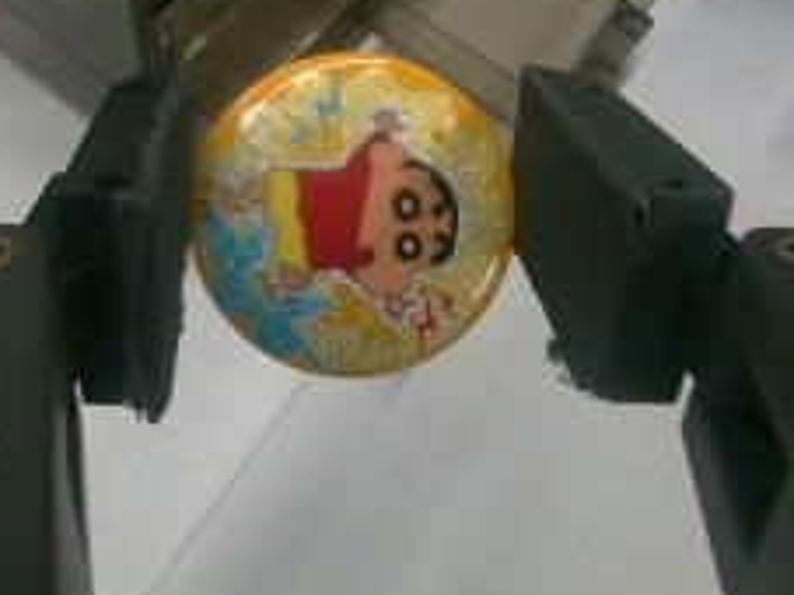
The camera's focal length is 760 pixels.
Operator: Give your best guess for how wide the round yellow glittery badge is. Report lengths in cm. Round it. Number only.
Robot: 4
